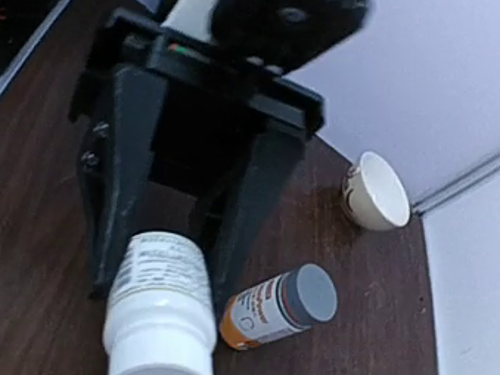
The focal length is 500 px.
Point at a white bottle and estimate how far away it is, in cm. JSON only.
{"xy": [160, 335], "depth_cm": 12.5}
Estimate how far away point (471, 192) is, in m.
0.828
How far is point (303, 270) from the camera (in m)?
0.397
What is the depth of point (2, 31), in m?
0.462
